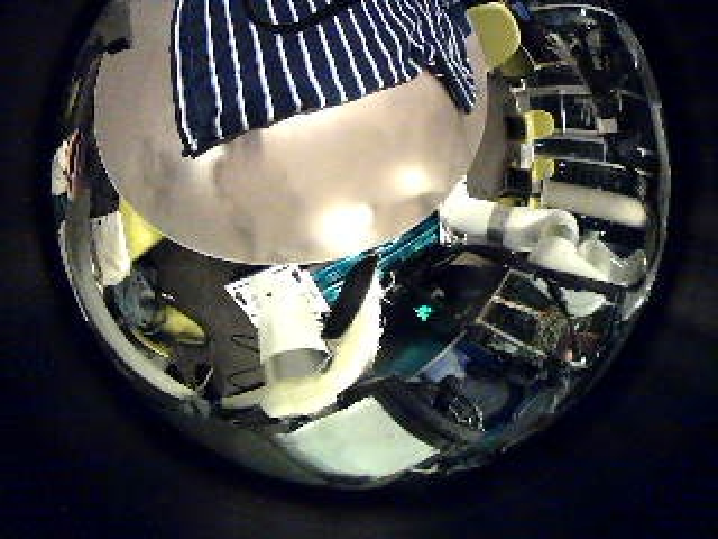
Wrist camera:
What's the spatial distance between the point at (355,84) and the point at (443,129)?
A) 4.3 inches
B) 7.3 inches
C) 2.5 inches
B
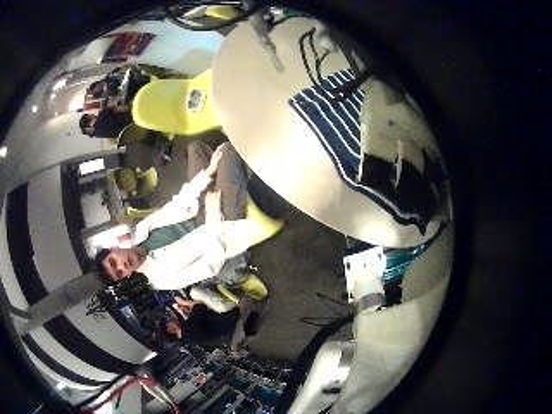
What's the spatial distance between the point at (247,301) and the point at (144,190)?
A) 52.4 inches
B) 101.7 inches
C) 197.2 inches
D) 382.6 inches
B
